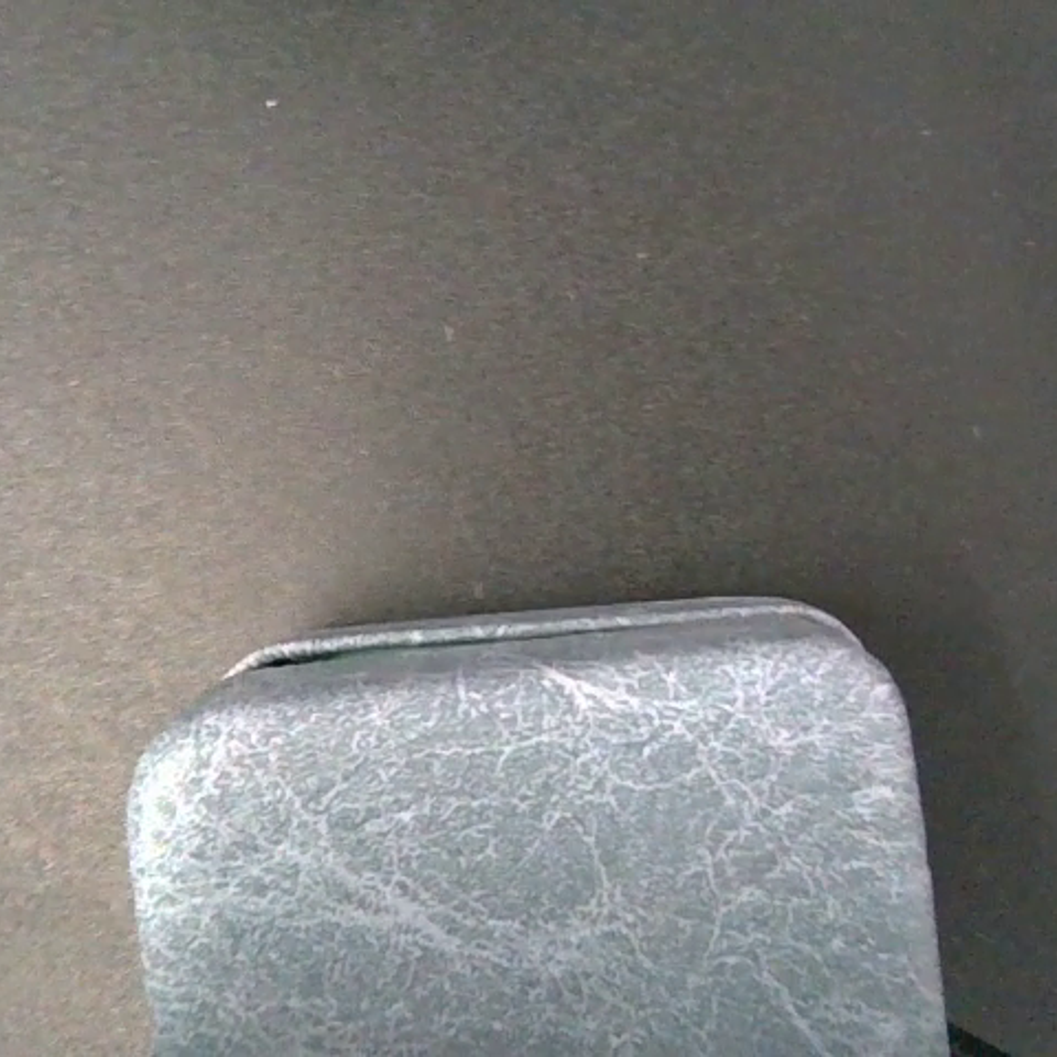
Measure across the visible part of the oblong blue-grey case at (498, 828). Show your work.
Actual size ≈ 6.4 cm
Edges: (128, 830), (921, 826)
Size in pixels = √((921 − 128)² + (830 − 826)²) = 793 px
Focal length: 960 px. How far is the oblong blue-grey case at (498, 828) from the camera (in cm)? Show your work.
Distance = focal length × actual size / size in pixels = 960 × 6.4 / 793 = 7.7 cm
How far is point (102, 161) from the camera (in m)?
0.109
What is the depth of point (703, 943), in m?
0.076
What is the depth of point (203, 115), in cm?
10.9
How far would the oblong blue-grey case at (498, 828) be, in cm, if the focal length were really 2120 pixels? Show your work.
Distance = focal length × actual size / size in pixels = 2120 × 6.4 / 793 = 17.1 cm
